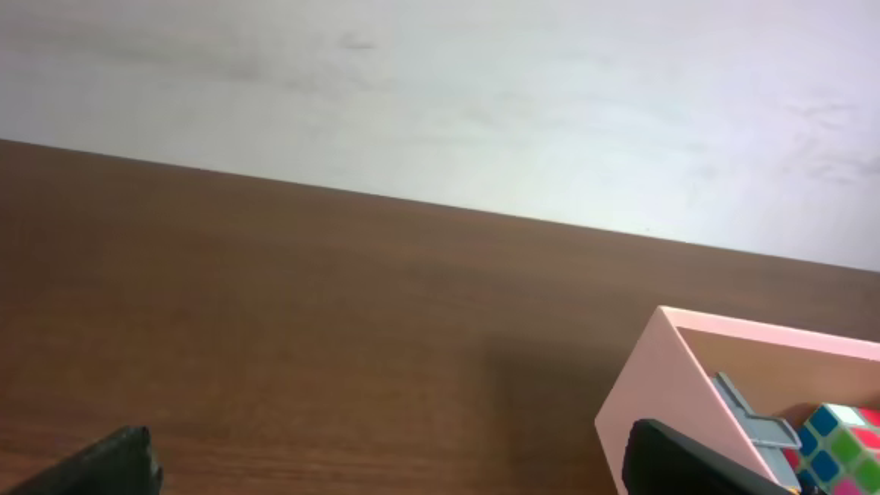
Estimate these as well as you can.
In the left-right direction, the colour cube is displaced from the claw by 26.5 centimetres right.
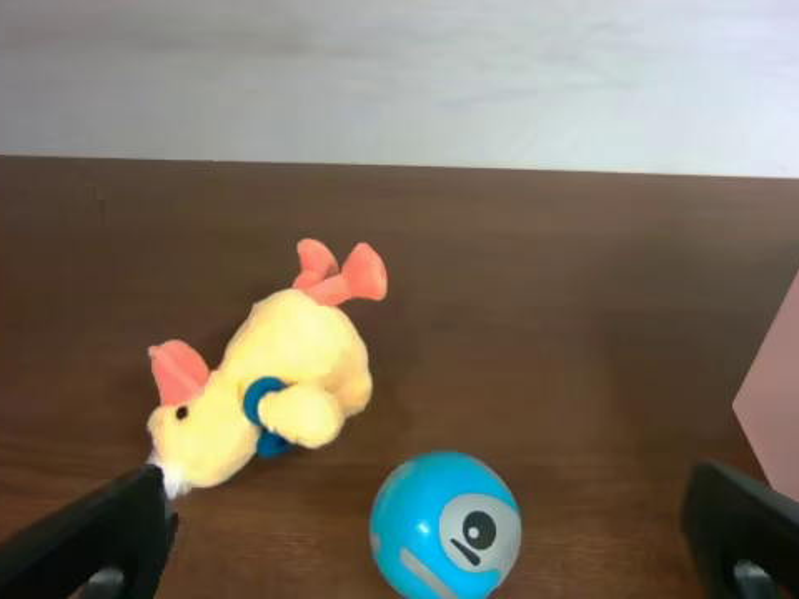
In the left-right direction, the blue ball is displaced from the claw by 0.4 centimetres right.
